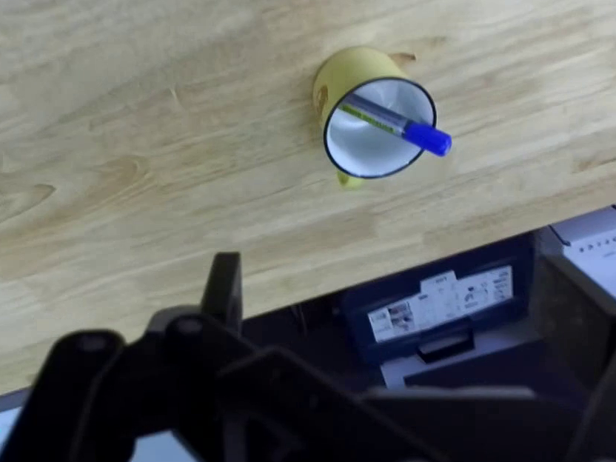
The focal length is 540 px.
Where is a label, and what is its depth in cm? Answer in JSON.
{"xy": [452, 298], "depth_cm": 108.1}
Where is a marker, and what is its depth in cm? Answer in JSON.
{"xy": [415, 131], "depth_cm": 45.3}
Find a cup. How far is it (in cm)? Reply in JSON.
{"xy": [369, 153], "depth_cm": 49.0}
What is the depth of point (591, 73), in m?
0.555
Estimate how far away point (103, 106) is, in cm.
49.3
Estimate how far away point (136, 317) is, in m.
0.665
